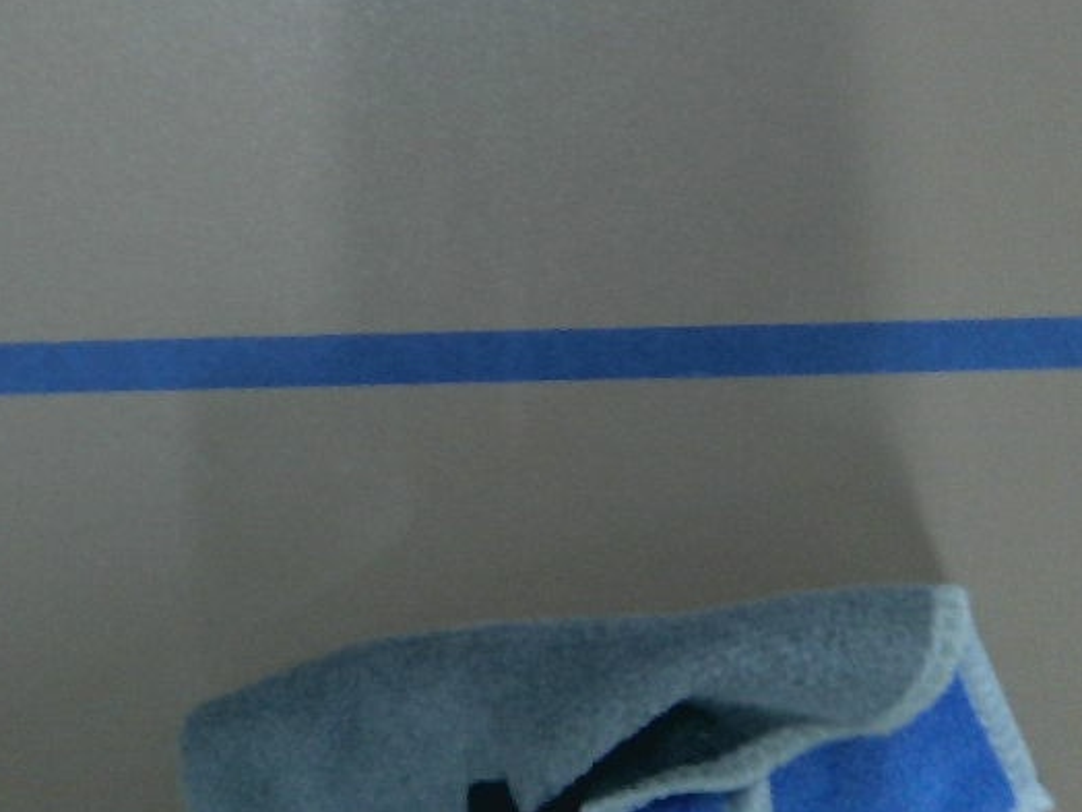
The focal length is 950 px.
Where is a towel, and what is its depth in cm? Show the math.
Location: (849, 701)
Edges: (213, 701), (1004, 701)
Apparent size = 1004 - 213 = 791 px
Physical size ≈ 15.3 cm
Distance from the camera = focal length · physical size / apparent size = 950 · 15.3 / 791 = 18.4 cm
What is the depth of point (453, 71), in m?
0.191
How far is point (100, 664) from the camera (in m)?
0.190
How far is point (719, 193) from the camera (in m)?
0.193
